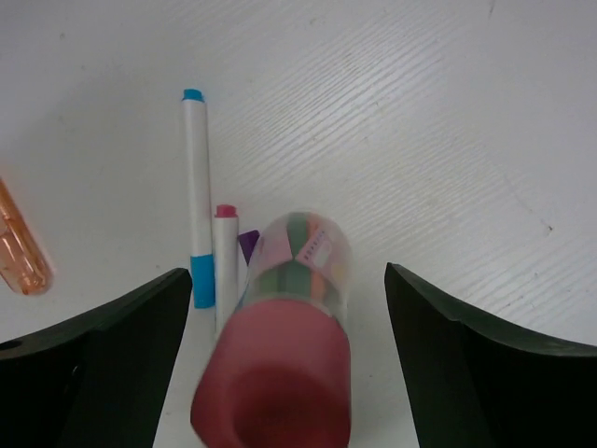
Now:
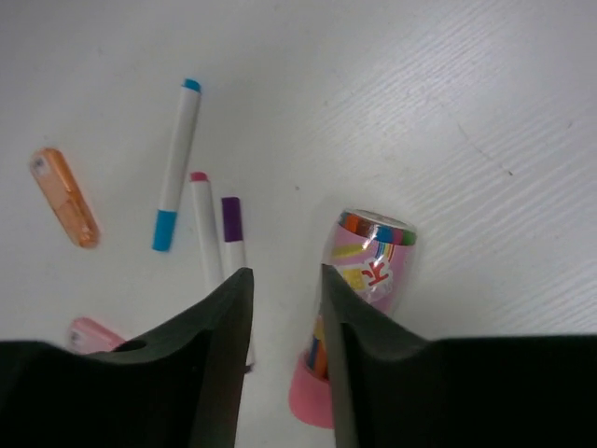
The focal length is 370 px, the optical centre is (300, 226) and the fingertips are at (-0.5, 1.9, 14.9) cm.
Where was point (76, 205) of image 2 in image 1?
[17, 238]
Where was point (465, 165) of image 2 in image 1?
[508, 217]
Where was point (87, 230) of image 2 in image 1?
[33, 270]
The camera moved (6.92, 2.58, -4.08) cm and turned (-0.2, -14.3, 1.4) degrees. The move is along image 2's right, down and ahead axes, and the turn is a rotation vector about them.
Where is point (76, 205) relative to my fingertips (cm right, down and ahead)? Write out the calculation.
Same point in image 1: (17, 238)
Lens distortion: small
Without the rotation = (17, 238) rotated by (0.2, 14.3, -1.4) degrees = (142, 240)
Parallax in x = 142 − 76 = 66 px
Pixels from centre = 142 − 300 = -158 px
Depth = (focal length × move right − pixels from centre × move ahead) ÷ parallax = (370 × 6.92 − (-158) × (-4.08)) ÷ 66 = (2560.4 − 644.64) ÷ 66 = 1915.76 ÷ 66 = 29.0 cm
Right of the camera ≈ -17.8 cm
Down from the camera ≈ -1.7 cm
From the fingertips = (right, down, depth) − fingertips = (-17.8, -1.7, 29.0) − (-0.5, 1.9, 14.9) = (-17.3, -3.6, 14.1) cm
Is that point where the fingertips would close? no
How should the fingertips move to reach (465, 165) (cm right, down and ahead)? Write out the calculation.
Same point in image 1: (508, 217)
Lens distortion: small
Without the rotation = (508, 217) rotated by (0.2, 14.3, -1.4) degrees = (653, 206)
Parallax in x = 653 − 465 = 188 px
Pixels from centre = 653 − 300 = 353 px
Depth = (focal length × move right − pixels from centre × move ahead) ÷ parallax = (370 × 6.92 − 353 × (-4.08)) ÷ 188 = (2560.4 − (-1440.24)) ÷ 188 = 4000.64 ÷ 188 = 21.3 cm
Right of the camera = (x − centre x) × depth ÷ focal length = (465 − 300) × 21.3 ÷ 370 = 9.5 cm
Down from the camera = (y − centre y) × depth ÷ focal length = (165 − 226) × 21.3 ÷ 370 = -3.5 cm
From the fingertips = (right, down, depth) − fingertips = (9.5, -3.5, 21.3) − (-0.5, 1.9, 14.9) = (10.0, -5.4, 6.4) cm
Is that point where the fingertips would close? no
